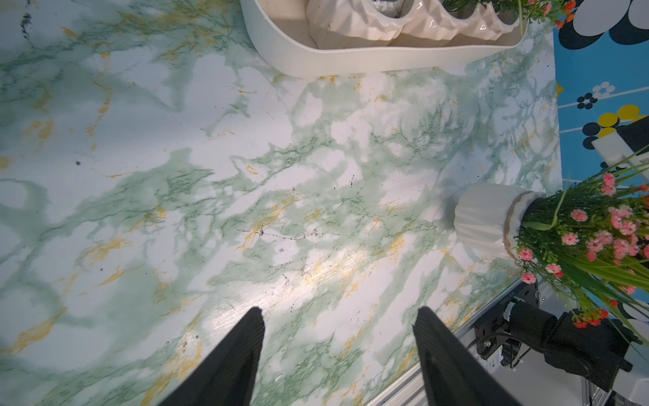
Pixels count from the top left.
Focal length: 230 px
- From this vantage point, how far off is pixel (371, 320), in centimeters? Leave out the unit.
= 31.1
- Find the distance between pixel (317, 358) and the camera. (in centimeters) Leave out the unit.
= 27.6
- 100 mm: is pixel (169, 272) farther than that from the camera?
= yep
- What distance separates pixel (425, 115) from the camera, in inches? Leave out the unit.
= 13.3
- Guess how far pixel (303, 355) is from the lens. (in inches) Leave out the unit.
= 10.5
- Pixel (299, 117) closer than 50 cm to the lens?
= yep
